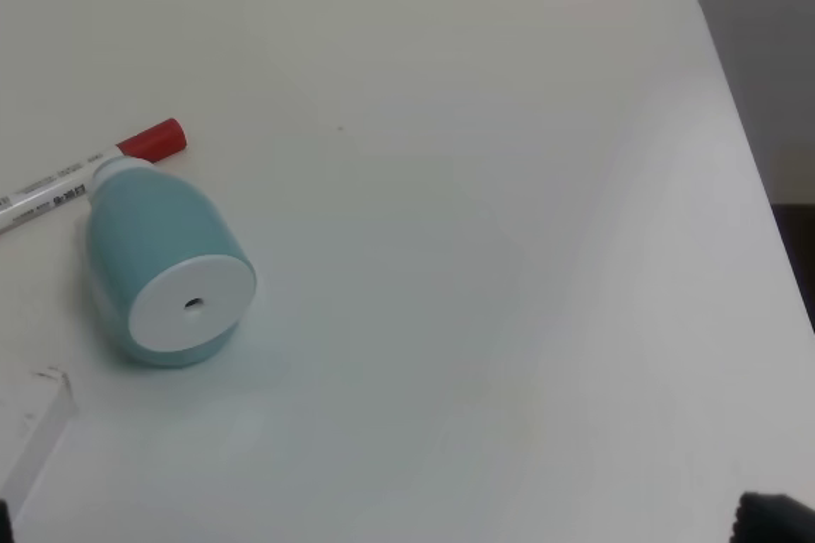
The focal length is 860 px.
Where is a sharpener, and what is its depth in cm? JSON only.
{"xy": [170, 282], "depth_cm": 36.5}
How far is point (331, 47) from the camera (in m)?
0.586
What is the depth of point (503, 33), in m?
0.602
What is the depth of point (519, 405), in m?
0.424
